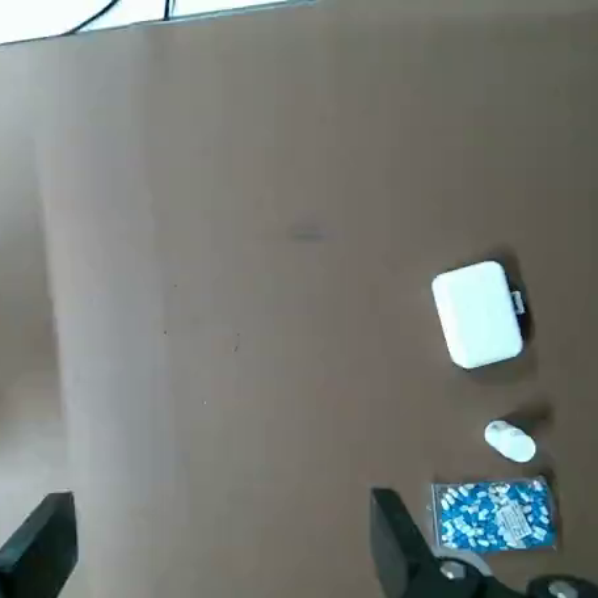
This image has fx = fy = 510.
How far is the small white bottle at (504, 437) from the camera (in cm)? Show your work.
Actual size: about 5.8 cm
Edges: (487, 427), (534, 456)
Size in the image = sqrt((534 - 487)^2 + (456 - 427)^2) = 55 px
Depth = focal length * actual size / size in the image = 510 * 5.8 / 55 = 53.8 cm
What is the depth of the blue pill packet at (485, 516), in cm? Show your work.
Actual size: about 13.4 cm
Edges: (436, 520), (554, 512)
Size in the image = sqrt((554 - 436)^2 + (520 - 512)^2) = 118 px
Depth = focal length * actual size / size in the image = 510 * 13.4 / 118 = 57.9 cm
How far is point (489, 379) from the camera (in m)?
0.583
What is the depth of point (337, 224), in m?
0.583
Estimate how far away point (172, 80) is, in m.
0.585
